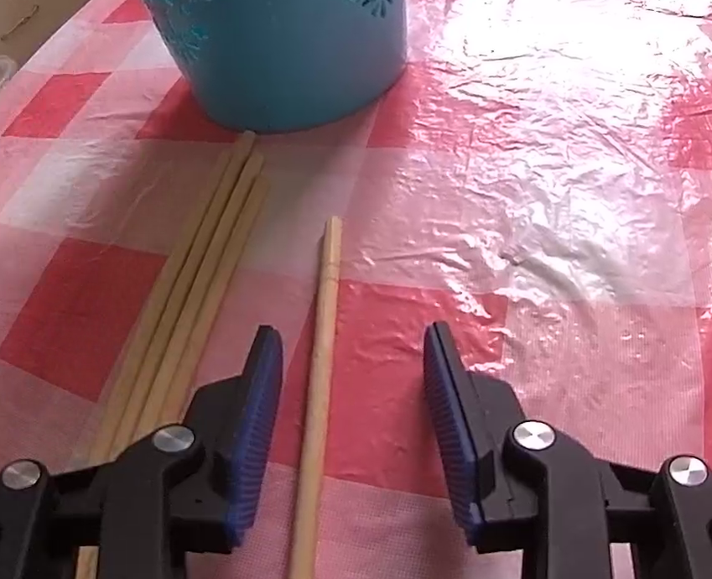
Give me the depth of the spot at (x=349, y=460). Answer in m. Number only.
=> 0.12
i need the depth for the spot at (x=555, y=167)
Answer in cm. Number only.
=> 16
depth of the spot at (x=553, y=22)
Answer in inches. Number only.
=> 8
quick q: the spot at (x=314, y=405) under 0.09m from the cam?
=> no
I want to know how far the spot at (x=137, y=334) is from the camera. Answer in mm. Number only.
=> 152
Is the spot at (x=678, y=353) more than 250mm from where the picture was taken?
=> no
